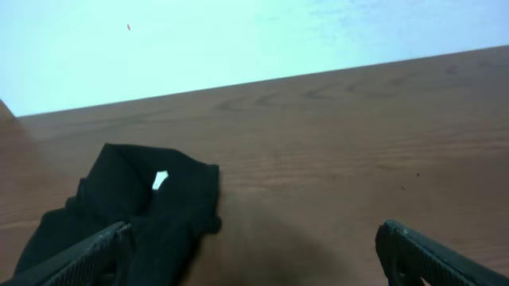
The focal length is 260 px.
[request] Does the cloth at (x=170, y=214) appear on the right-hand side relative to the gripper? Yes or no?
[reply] no
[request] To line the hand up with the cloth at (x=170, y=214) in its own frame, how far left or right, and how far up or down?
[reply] Shift 10.2 cm to the left and 14.0 cm down.
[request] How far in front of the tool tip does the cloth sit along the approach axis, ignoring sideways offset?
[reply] That'd be 16.7 cm.
